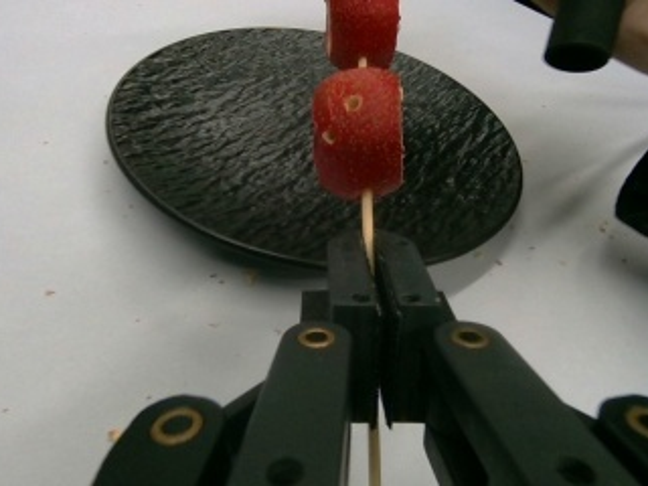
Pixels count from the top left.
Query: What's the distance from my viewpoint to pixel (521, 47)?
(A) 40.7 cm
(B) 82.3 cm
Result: (A)
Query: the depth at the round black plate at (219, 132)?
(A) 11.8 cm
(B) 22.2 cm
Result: (B)
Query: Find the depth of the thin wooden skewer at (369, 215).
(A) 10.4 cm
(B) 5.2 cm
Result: (A)
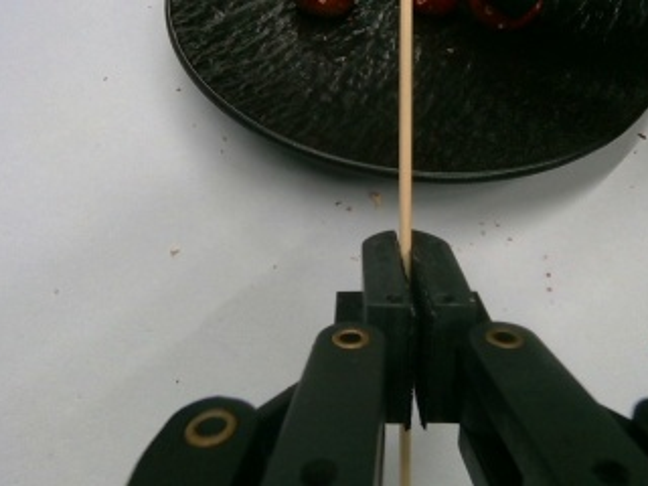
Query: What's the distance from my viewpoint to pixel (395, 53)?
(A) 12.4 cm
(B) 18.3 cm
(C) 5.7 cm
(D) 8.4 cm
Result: (B)
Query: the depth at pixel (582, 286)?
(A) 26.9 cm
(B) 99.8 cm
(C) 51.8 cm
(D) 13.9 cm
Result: (D)
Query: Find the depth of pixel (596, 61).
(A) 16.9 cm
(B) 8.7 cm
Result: (A)
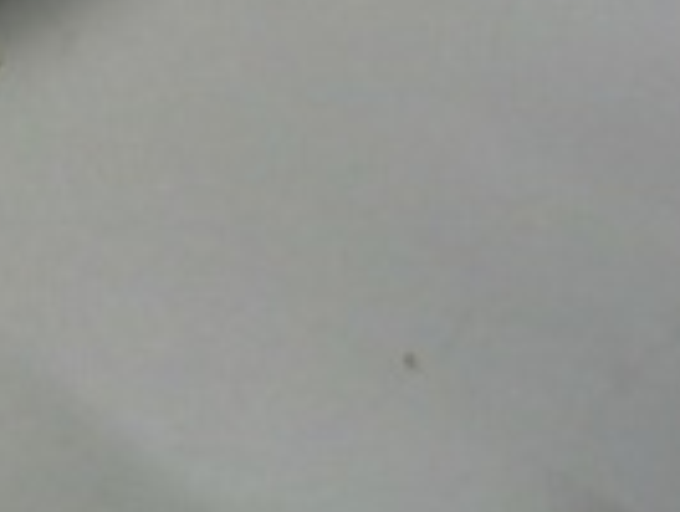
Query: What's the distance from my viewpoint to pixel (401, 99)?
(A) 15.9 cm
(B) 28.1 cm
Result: (A)
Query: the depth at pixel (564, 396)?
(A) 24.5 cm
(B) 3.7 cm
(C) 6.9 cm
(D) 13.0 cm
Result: (D)
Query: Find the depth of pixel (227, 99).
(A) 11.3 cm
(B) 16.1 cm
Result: (B)
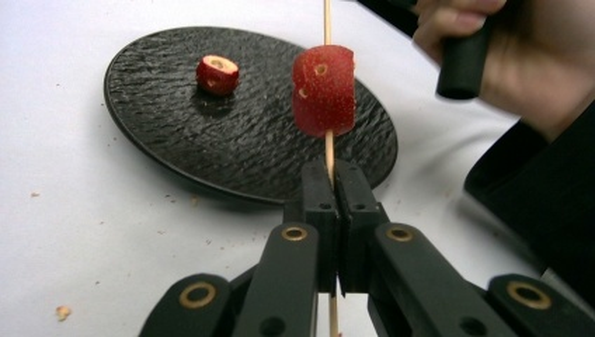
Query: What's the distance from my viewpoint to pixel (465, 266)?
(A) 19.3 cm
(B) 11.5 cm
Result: (A)
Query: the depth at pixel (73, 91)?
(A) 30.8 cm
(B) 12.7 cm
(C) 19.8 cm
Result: (C)
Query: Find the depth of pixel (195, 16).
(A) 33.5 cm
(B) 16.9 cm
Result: (A)
